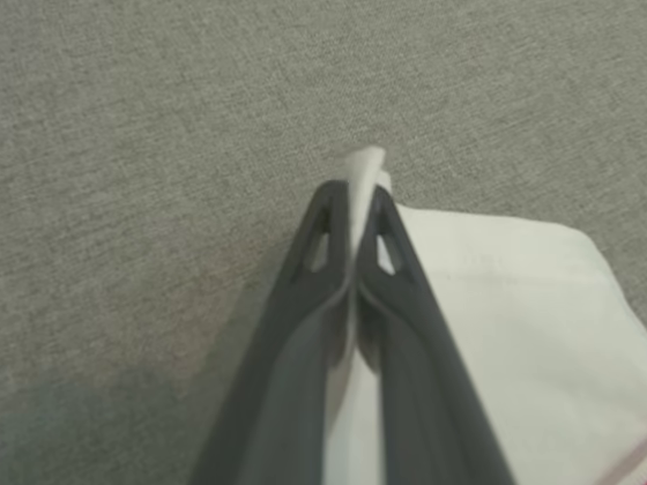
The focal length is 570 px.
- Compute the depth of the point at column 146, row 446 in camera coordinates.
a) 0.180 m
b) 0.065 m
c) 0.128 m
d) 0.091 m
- c
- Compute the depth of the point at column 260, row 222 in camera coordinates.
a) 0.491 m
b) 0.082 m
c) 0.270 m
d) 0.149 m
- d
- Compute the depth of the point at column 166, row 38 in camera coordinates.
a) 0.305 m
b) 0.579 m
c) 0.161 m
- c
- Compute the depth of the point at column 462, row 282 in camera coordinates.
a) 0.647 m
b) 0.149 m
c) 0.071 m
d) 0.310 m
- b
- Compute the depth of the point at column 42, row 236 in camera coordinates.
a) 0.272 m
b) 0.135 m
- b
